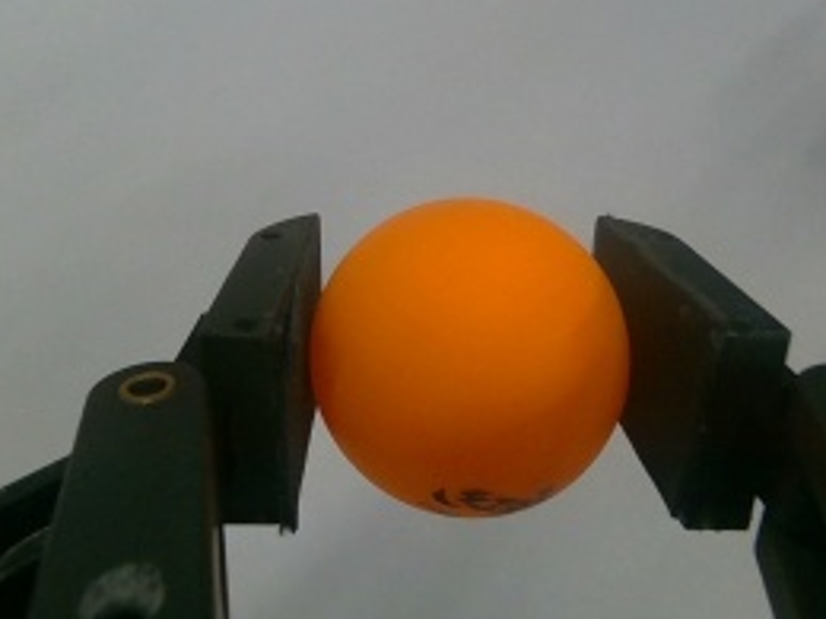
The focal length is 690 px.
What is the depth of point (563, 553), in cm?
19.9
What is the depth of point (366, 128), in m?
0.249
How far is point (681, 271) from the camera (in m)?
0.086
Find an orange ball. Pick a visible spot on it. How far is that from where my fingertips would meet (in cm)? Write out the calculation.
Where the fingertips would meet: pixel (449, 276), depth ~ 11.2 cm
Orange ball: pixel (468, 350), depth ~ 8.0 cm
Ahead = object depth - fingertip depth = 8.0 - 11.2 = -3.2 cm
Right of the fingertips ~ -0.1 cm
Down from the fingertips ~ 0.8 cm
Distance = sqrt(ahead**2 + right**2 + down**2) = sqrt((-3.2)**2 + (-0.1)**2 + 0.8**2) = 3.3 cm
